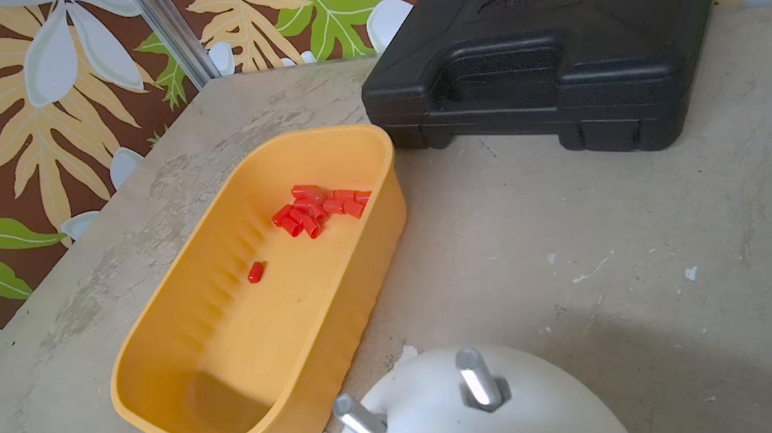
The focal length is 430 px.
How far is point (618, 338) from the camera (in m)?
0.23
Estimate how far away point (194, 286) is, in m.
0.35
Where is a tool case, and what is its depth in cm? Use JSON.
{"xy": [552, 32], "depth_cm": 29.5}
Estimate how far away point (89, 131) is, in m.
0.66
